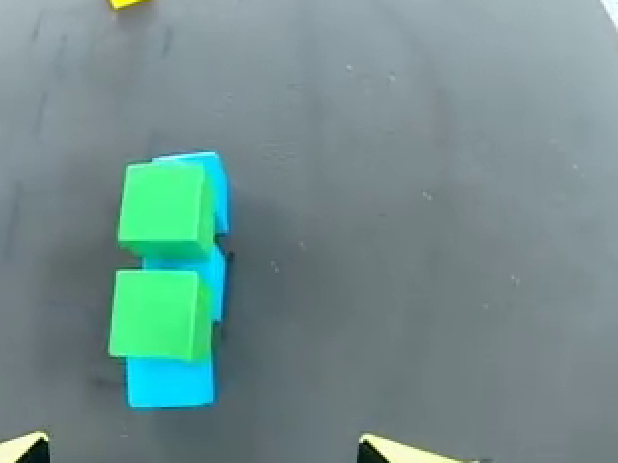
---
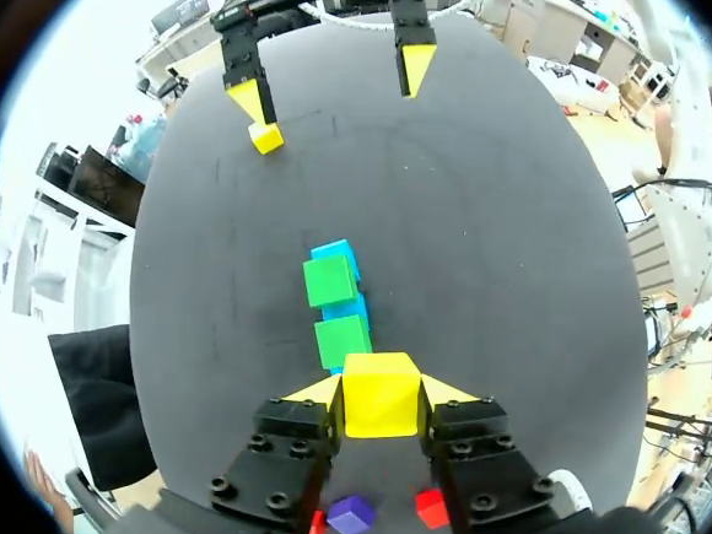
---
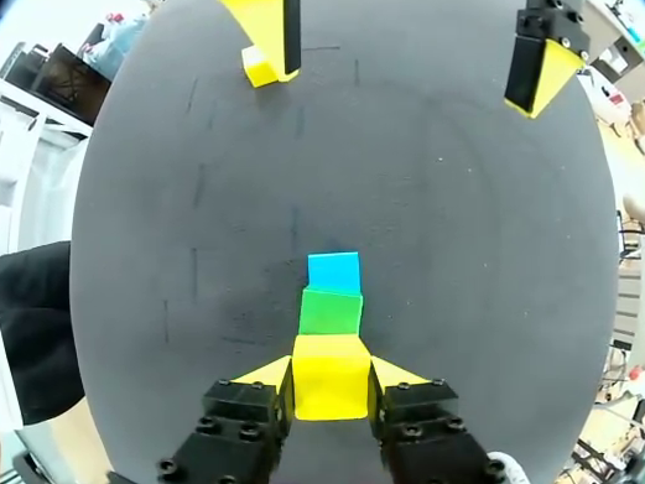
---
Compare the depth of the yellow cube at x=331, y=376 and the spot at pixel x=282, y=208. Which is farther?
the spot at pixel x=282, y=208

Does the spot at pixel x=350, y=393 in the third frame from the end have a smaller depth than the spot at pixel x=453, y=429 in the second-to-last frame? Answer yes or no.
no

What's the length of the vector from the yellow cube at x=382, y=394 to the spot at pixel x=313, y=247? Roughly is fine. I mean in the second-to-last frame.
approx. 168 millimetres

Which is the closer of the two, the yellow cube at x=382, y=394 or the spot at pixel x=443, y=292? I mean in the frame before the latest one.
the yellow cube at x=382, y=394

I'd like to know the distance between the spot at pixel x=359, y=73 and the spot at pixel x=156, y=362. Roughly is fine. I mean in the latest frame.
approx. 324 millimetres

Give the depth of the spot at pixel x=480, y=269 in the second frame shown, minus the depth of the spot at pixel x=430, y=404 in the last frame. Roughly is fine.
150 millimetres

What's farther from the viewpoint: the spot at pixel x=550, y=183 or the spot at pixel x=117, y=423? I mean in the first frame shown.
the spot at pixel x=550, y=183

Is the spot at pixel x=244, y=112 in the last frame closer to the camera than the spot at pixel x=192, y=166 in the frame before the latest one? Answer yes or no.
yes

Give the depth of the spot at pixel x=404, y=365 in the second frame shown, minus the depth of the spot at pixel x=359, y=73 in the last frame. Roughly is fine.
-93 millimetres

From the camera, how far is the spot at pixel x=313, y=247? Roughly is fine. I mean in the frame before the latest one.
approx. 240 millimetres

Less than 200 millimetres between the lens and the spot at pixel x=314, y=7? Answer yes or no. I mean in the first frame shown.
no

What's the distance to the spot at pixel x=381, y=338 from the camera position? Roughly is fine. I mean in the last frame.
approx. 176 millimetres

